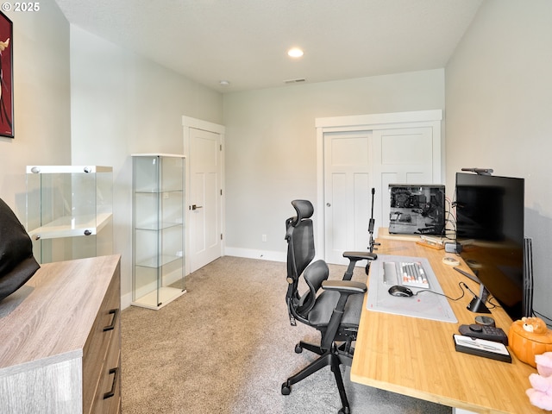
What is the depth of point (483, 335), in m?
1.02
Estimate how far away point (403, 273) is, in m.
1.65
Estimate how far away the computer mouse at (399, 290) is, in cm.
137.6
